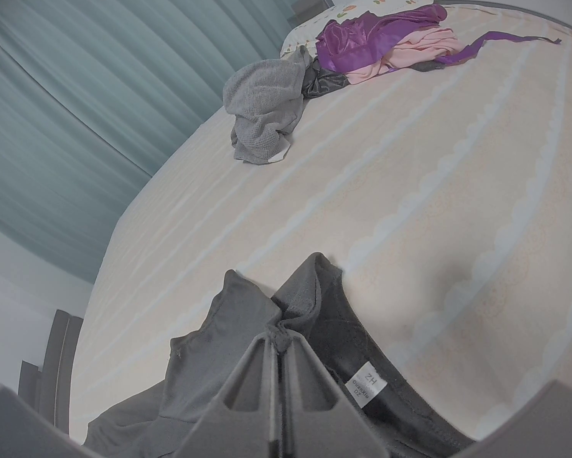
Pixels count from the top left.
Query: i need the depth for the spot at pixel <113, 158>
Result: 1112 mm.
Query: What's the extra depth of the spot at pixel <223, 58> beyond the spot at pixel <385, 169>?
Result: 843 mm.
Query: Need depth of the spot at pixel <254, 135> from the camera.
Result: 276 mm.
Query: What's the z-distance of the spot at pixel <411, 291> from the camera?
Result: 122 mm.
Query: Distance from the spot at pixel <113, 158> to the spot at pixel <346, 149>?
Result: 1663 mm.
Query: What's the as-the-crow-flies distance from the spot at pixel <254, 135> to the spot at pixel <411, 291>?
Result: 271 mm.
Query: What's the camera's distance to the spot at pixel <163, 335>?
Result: 233 mm.
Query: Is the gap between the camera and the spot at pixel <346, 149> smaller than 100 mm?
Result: No.
